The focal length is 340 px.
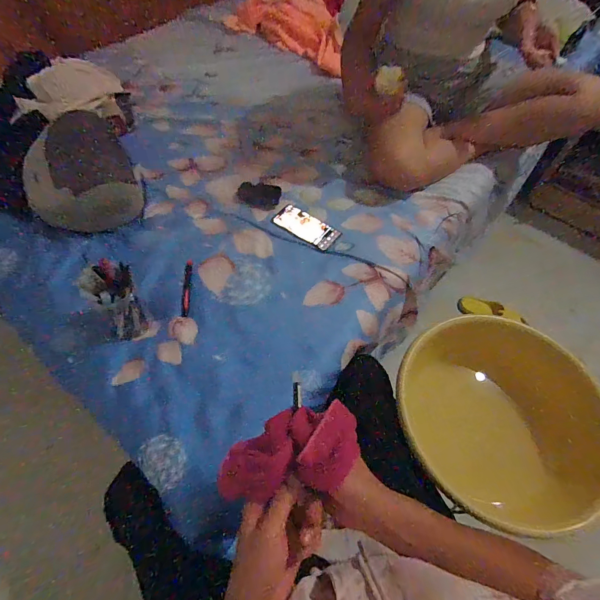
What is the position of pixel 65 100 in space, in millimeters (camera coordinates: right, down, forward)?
(-666, -568, 966)

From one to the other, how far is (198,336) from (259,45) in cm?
121.4

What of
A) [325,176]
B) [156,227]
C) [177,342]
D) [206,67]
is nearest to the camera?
[177,342]

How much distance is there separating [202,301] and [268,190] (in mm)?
376

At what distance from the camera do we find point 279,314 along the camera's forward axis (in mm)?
694

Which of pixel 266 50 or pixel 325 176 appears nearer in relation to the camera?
pixel 325 176

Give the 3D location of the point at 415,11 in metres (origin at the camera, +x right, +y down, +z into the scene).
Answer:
(0.304, -0.757, 0.891)

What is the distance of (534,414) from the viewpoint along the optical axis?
0.648 metres

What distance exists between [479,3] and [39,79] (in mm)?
1162

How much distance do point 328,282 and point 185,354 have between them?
319mm

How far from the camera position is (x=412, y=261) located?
797mm

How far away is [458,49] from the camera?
0.901 m

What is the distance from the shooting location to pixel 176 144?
1.022m

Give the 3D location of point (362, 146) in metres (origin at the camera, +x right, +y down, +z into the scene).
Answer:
(0.172, -0.426, 0.943)

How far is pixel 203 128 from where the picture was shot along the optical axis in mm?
1082

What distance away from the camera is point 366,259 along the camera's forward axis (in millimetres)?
767

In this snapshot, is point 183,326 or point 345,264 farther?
point 345,264

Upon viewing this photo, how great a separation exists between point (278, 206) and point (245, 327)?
1.147ft

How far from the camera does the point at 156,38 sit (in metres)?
1.177

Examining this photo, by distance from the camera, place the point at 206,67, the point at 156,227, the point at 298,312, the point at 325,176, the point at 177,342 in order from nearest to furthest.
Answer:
the point at 177,342, the point at 298,312, the point at 156,227, the point at 325,176, the point at 206,67

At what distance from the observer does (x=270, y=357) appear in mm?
651

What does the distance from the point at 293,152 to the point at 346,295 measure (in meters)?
0.498

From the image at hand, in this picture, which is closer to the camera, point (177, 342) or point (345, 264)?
point (177, 342)
